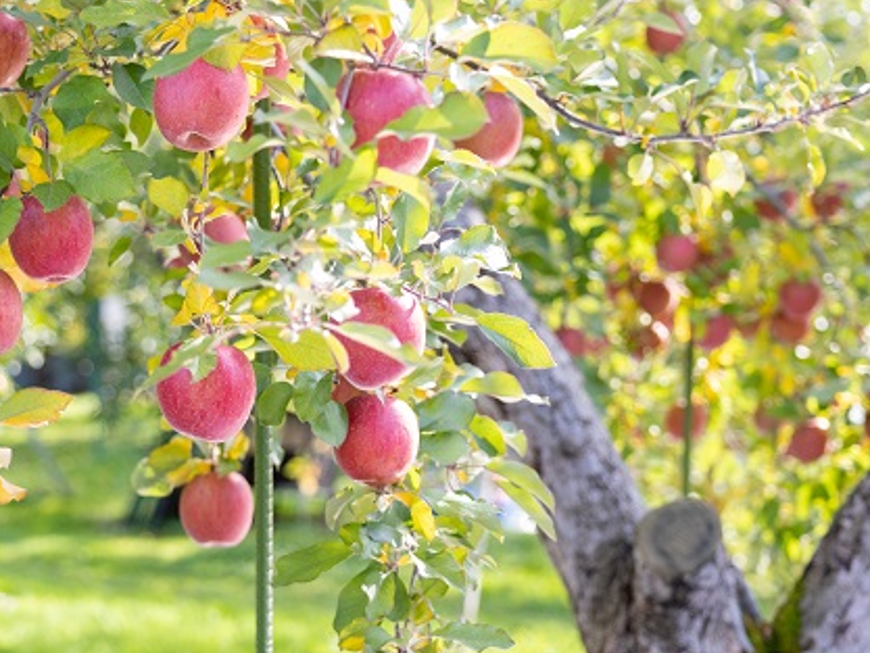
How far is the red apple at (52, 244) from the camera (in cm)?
154.4
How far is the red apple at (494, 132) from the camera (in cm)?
167.3
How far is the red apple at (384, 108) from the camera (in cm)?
128.6
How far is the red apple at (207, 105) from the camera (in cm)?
134.9
